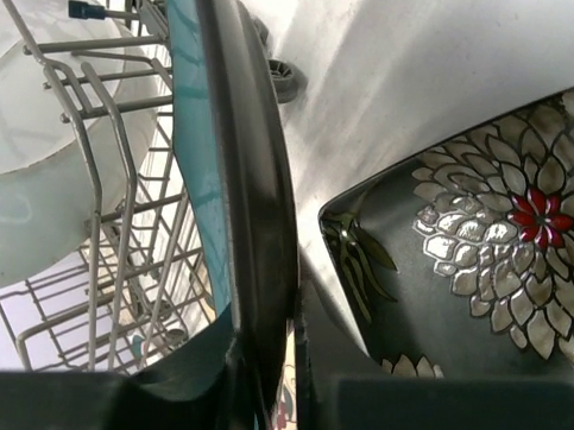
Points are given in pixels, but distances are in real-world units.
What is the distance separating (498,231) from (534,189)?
0.030 m

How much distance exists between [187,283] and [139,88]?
0.341m

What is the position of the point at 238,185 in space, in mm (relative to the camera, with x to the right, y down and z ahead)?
(-9, -5, 89)

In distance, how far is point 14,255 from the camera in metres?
0.241

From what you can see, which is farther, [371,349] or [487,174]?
[371,349]

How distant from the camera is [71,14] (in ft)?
0.996

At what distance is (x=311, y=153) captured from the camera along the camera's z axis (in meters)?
0.342

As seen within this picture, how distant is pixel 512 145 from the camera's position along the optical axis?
20.1 cm

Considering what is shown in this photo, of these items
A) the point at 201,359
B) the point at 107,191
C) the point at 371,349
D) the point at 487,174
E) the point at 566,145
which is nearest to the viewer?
the point at 201,359

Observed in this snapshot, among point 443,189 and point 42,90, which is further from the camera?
point 42,90

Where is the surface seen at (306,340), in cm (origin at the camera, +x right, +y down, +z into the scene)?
(0.4, 2.5, 9.0)

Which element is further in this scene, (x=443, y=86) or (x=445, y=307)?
(x=445, y=307)

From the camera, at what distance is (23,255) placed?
245 mm

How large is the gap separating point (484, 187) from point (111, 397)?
0.717ft

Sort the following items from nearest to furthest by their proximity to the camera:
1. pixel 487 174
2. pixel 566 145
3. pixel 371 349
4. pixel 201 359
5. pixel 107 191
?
pixel 201 359
pixel 566 145
pixel 487 174
pixel 107 191
pixel 371 349

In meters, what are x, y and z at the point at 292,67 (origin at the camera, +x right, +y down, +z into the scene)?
(0.004, -0.104, 0.332)

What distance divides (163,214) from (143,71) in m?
0.300

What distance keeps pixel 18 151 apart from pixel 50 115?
33 mm

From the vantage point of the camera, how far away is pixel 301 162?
0.354 m

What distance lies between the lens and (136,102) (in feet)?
0.860

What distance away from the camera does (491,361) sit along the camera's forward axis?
251 mm

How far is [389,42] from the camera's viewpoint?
261 millimetres

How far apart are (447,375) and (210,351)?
0.229 meters
